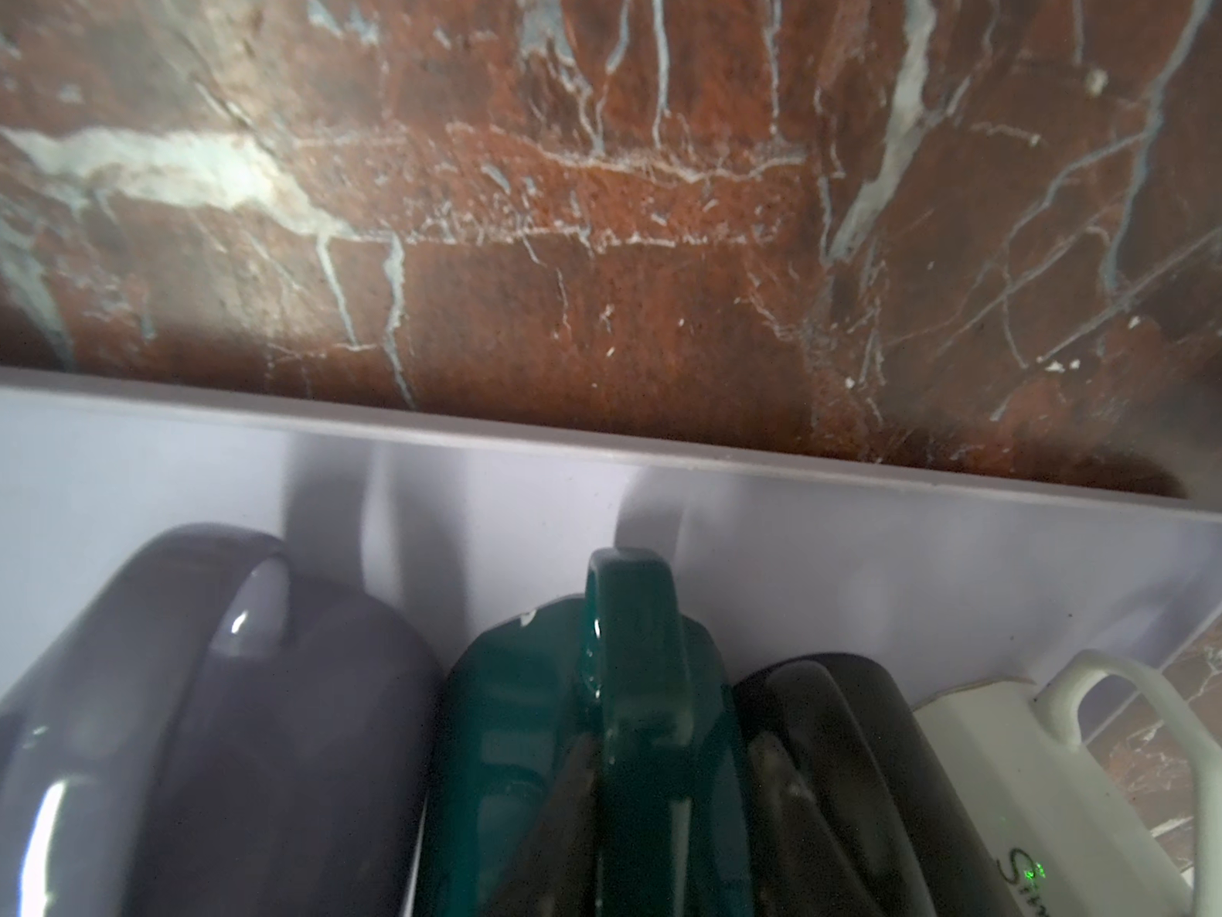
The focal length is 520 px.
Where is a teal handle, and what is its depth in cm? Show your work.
Location: (636, 667)
Edge pixels: (603, 736), (693, 728)
Size in the image = sqrt((693 - 603)^2 + (736 - 728)^2) = 90 px
Real size ≈ 1.4 cm
Distance from the camera = focal length * real size / size in the image = 520 * 1.4 / 90 = 8.1 cm
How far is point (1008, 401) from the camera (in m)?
0.136
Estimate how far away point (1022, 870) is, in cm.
15.5
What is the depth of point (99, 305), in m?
0.090
